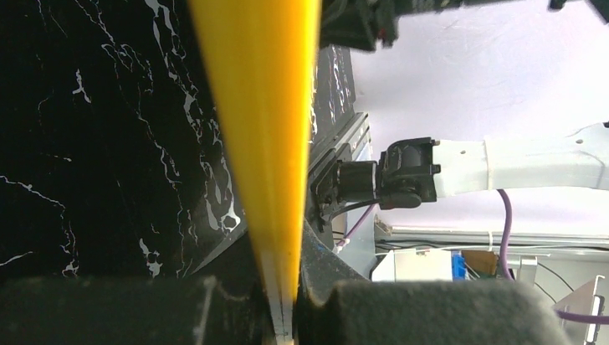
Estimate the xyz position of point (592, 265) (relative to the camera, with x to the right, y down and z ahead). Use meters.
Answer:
(0.592, 0.192, 0.763)

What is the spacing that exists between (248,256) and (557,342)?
6.8 centimetres

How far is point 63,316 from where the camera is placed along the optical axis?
3.0 cm

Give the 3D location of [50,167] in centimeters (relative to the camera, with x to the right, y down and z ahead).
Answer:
(-11.3, -0.2, 15.5)

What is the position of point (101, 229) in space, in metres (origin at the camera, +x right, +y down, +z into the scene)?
(-0.103, 0.029, 0.178)

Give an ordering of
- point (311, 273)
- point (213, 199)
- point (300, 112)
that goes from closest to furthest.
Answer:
point (300, 112), point (311, 273), point (213, 199)

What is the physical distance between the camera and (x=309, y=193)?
0.470 metres

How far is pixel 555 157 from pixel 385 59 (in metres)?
0.405

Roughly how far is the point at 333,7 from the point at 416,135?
51.1cm

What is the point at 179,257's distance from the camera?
0.760ft

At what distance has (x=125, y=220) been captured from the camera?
193 mm

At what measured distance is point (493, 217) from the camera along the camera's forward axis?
0.800 m

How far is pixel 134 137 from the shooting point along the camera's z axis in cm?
20.0

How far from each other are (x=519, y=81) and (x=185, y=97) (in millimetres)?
668

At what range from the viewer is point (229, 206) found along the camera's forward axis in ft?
0.952

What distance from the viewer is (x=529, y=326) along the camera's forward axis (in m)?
0.032

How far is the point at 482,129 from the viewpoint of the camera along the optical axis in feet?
2.437

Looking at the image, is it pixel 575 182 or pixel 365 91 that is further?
pixel 365 91

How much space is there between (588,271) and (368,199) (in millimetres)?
582

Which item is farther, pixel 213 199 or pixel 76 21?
pixel 213 199

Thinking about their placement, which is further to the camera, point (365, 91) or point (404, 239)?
point (404, 239)

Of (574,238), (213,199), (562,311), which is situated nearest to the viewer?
(213,199)

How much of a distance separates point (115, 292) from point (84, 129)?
0.169 m
